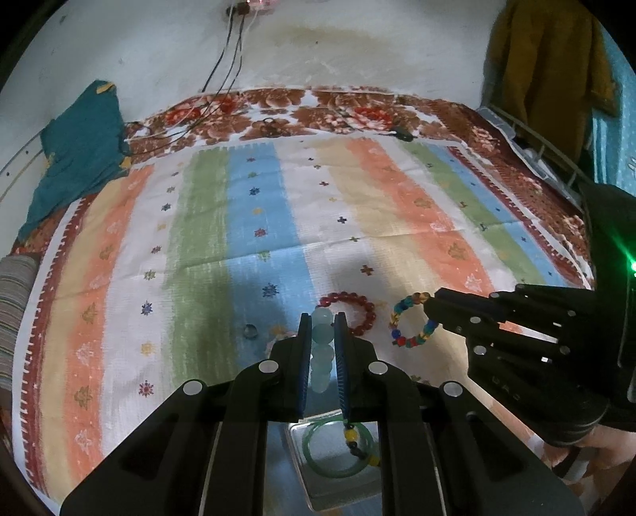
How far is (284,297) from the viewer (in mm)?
321

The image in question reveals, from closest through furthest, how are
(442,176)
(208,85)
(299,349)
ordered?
(299,349) < (442,176) < (208,85)

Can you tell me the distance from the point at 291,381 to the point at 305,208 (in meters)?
0.39

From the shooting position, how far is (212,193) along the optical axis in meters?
0.45

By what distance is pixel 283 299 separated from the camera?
31.9 cm

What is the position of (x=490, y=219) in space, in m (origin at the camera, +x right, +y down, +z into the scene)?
(0.411, -0.104, 0.490)

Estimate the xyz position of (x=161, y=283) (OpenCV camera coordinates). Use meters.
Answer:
(-0.240, 0.032, 0.306)

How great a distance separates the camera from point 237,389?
0.206 ft

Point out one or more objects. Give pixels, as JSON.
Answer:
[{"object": "pale blue bead bracelet", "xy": [321, 349]}, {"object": "metal tray", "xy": [338, 488]}, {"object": "dark red bead bracelet", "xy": [350, 314]}, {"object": "teal garment", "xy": [76, 167]}, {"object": "dark-and-yellow bead strand", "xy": [352, 443]}, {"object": "green bangle", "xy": [318, 457]}]

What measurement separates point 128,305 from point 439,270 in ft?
1.62

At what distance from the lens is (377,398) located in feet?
0.21

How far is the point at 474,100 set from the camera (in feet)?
2.93

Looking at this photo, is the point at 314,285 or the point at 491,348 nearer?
the point at 491,348

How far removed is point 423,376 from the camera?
0.26m

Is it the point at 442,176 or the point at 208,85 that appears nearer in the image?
the point at 442,176

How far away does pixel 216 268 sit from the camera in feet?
1.11

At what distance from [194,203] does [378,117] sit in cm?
67.5

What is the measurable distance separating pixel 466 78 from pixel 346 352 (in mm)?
1375
